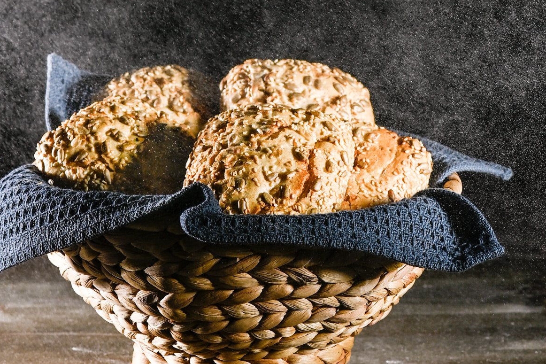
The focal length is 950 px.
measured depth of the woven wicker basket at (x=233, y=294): 57.8 centimeters
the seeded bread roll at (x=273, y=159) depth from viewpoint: 58.9 centimeters
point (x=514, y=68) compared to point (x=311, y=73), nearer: point (x=311, y=73)
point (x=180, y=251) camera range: 56.5 centimeters
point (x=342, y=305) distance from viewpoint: 60.6 centimeters
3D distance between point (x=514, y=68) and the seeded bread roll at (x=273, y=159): 34.5 centimeters
